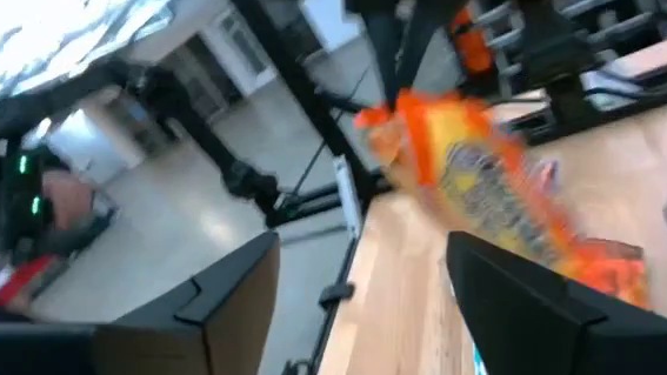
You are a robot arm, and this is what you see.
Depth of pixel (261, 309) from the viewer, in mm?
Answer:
~88 mm.
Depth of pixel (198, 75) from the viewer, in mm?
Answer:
~5490 mm.
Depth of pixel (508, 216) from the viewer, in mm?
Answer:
~185 mm.
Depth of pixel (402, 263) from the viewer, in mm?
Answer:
~559 mm.
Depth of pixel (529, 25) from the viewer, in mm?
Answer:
~514 mm.
